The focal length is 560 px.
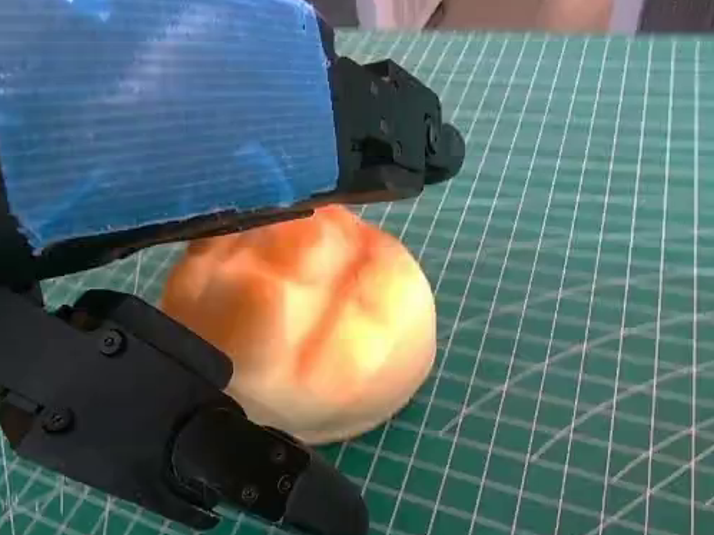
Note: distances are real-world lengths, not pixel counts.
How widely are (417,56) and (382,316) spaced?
0.658ft

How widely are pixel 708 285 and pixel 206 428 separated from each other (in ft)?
0.53

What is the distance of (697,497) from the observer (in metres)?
0.13

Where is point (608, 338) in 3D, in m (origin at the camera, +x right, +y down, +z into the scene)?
(0.075, 0.021, 0.168)

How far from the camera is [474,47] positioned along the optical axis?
0.29 meters

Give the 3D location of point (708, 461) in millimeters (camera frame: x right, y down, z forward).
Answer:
(88, 48, 139)

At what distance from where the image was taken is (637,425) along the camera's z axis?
0.15 m

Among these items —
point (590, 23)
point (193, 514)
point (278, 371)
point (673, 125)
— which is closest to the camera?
point (193, 514)

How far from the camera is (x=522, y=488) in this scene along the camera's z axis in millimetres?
140

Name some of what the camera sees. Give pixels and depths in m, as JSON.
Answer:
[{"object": "round bun", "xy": [312, 322], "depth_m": 0.134}]

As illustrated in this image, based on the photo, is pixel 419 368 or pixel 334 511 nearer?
pixel 334 511

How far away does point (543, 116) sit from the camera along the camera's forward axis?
0.811 feet

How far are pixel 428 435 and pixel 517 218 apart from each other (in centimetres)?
9.2

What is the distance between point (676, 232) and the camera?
0.19 metres

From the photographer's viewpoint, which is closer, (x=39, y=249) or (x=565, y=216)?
(x=39, y=249)

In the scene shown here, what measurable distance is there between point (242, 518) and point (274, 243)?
7.3 cm

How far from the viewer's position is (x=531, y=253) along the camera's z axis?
19.4 cm

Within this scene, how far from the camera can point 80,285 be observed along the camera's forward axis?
0.701 feet
